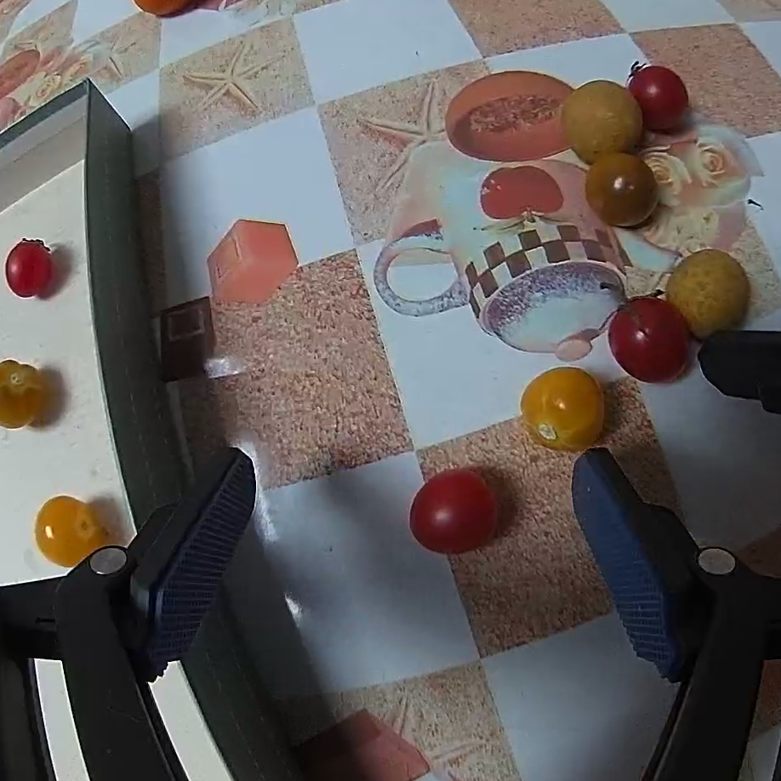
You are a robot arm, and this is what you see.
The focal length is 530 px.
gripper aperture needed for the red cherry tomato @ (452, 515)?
Maybe 2.1 cm.
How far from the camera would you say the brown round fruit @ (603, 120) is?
The depth is 14.4 cm.
